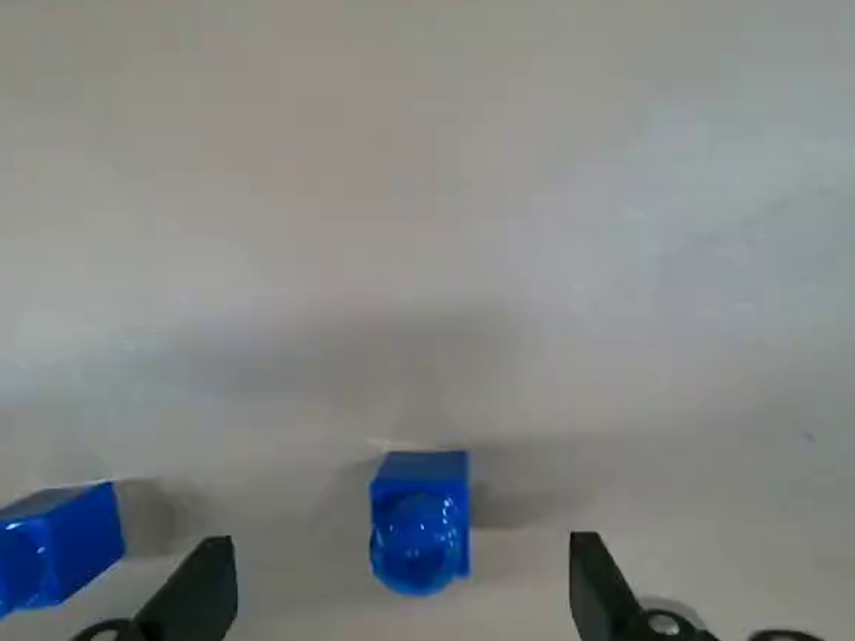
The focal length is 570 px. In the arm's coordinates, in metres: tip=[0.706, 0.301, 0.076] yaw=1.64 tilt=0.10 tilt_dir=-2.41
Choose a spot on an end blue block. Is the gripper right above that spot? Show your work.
End blue block: pixel (420, 517)
Going straight down, the gripper lands at: (416, 510)
Gap right in the picture ≈ 0.002 m
Gap up in the picture ≈ -0.001 m
Picture right, in the arm's axes = (cos(yaw), sin(yaw)) = (cos(1.64), sin(1.64)) = (-0.069, 0.998)
Picture up, in the arm's axes = (-sin(yaw), cos(yaw)) = (-0.998, -0.069)
Move = gap right * picture right + gap up * picture up = 0.002 * (-0.069, 0.998) + (-0.001) * (-0.998, -0.069) = (0.001, 0.002) m
Goal = tip + move = (0.706, 0.301) + (0.001, 0.002) = (0.707, 0.303) m
Length of the move = sqrt(0.001^2 + 0.002^2) = 0.002 m
Lined up (within 0.02 m)? 0.002 < 0.02, so yes
